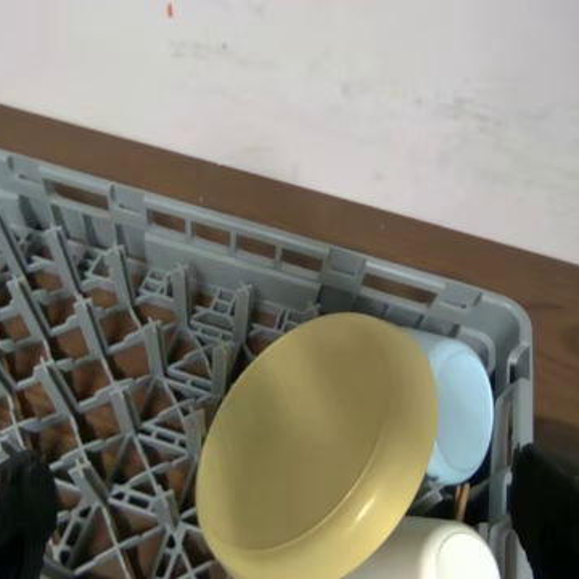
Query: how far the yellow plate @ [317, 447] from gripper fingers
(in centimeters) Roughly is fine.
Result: Around 21 centimeters.
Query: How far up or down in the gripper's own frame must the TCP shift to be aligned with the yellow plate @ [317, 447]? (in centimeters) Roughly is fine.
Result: 14 centimeters down.
